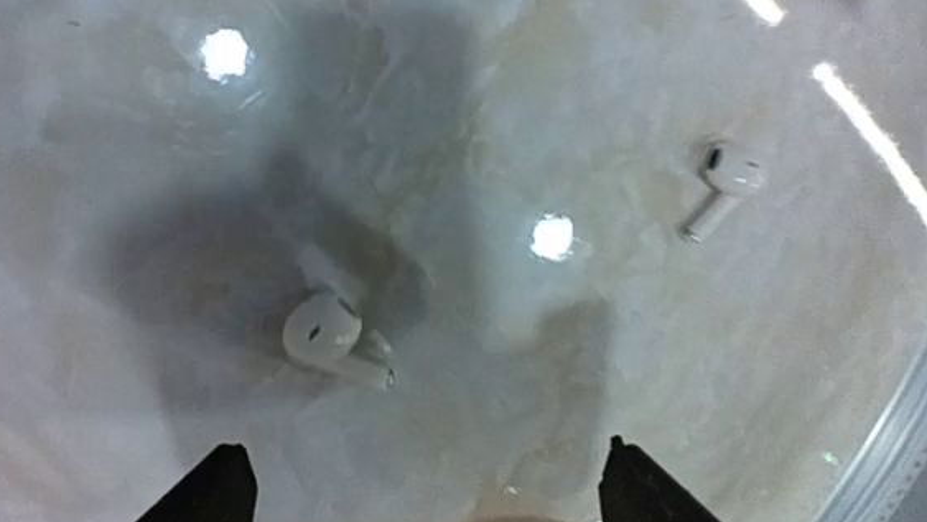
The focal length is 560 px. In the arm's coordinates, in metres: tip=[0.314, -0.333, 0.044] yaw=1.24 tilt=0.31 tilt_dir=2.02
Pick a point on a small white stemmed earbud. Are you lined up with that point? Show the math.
Small white stemmed earbud: pixel (735, 172)
Spot straight below the gripper: (385, 360)
Offset right in the picture ≈ 0.100 m
Offset up in the picture ≈ 0.046 m
Picture right, in the arm's axes = (cos(yaw), sin(yaw)) = (cos(1.24), sin(1.24)) = (0.325, 0.946)
Picture up, in the arm's axes = (-sin(yaw), cos(yaw)) = (-0.946, 0.325)
Move = offset right × picture right + offset up × picture up = 0.100 × (0.325, 0.946) + 0.046 × (-0.946, 0.325) = (-0.011, 0.110) m
Target = tip + move = (0.314, -0.333) + (-0.011, 0.110) = (0.303, -0.223) m
Length of the move = √((-0.011)² + 0.110²) = 0.111 m
Lined up (within 0.02 m)? 0.111 ≥ 0.02, so no
